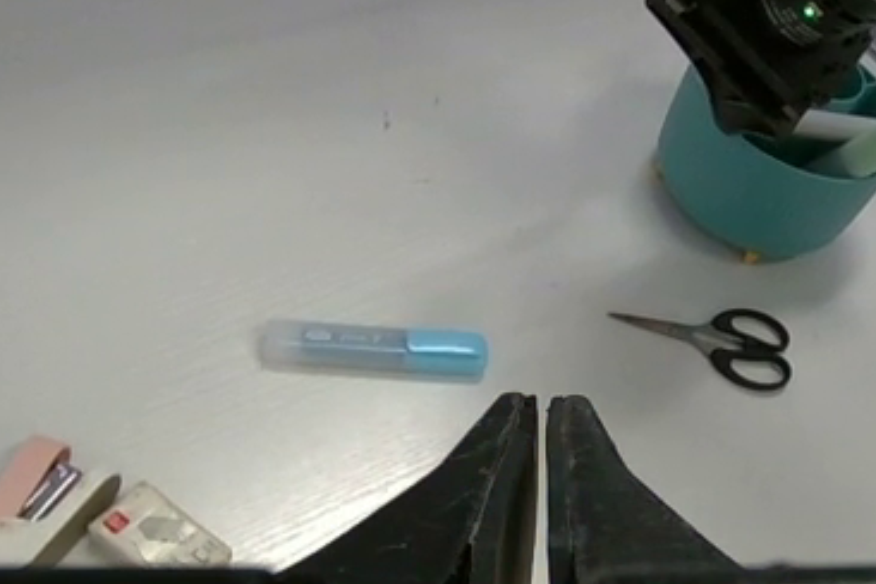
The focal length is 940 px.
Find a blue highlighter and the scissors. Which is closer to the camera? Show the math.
Blue highlighter: pixel (290, 343), depth ≈ 48.6 cm
Scissors: pixel (731, 348), depth ≈ 57.5 cm
Compare the depths: 48.6 < 57.5
Closer to the camera: blue highlighter
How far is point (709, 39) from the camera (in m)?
0.45
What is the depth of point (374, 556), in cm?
8.2
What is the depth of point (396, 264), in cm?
54.1
